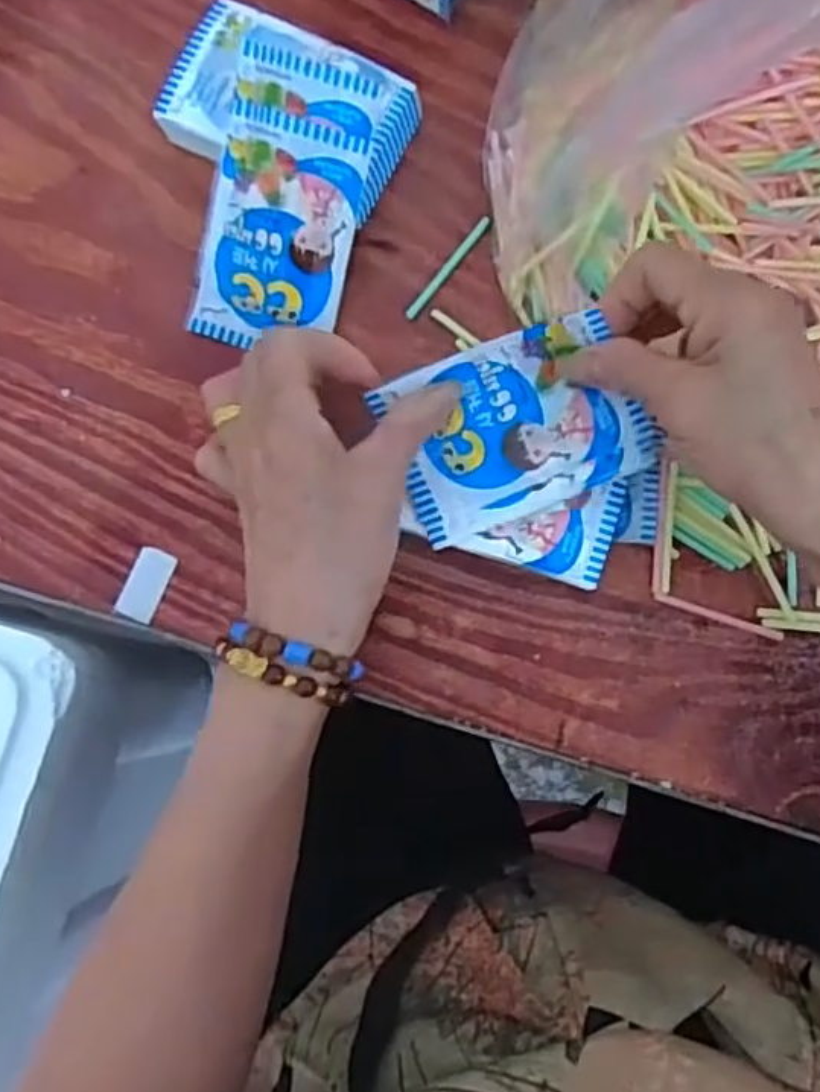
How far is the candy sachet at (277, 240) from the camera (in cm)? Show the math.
Edge pixels: (300, 117), (245, 348)
Real size ≈ 10.8 cm
Size in the image = √((300 - 245)² + (348 - 117)²) = 237 px
Focal length ≈ 860 px
Depth = focal length × real size / size in the image = 860 × 10.8 / 237 = 39.2 cm
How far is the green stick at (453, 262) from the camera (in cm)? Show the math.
Edge pixels: (490, 217), (407, 319)
Real size ≈ 6.4 cm
Size in the image = √((490 - 407)² + (319 - 217)²) = 132 px
Depth = focal length × real size / size in the image = 860 × 6.4 / 132 = 41.7 cm
